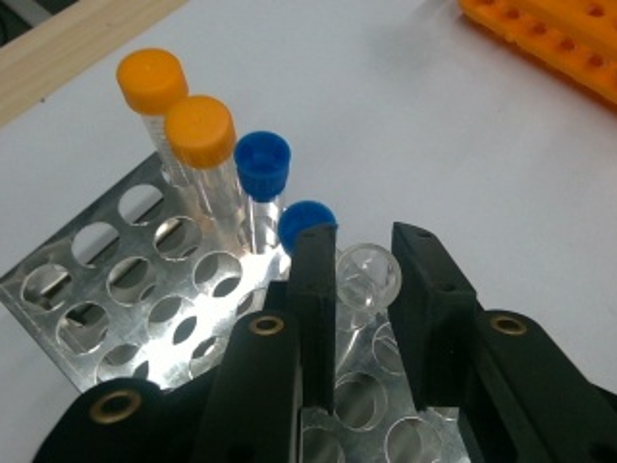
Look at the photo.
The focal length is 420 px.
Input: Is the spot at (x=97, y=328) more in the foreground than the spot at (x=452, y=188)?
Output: Yes.
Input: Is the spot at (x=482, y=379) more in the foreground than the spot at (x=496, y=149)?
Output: Yes.
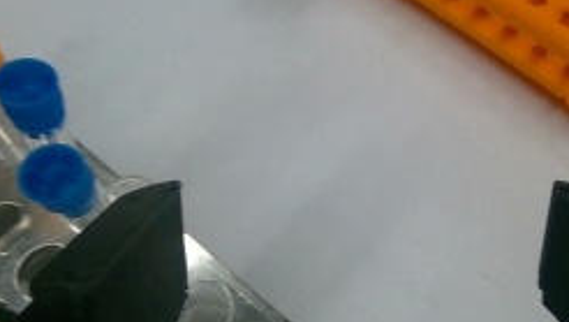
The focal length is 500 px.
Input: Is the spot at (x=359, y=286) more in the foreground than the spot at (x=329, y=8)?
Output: Yes.
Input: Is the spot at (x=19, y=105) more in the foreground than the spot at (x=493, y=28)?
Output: Yes.
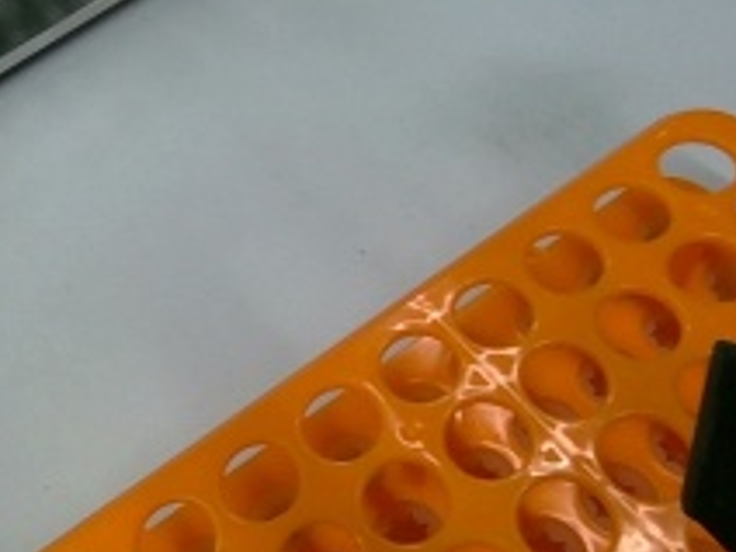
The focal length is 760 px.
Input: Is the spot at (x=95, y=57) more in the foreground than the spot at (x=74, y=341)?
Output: No.
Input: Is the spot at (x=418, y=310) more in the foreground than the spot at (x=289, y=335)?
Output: Yes.
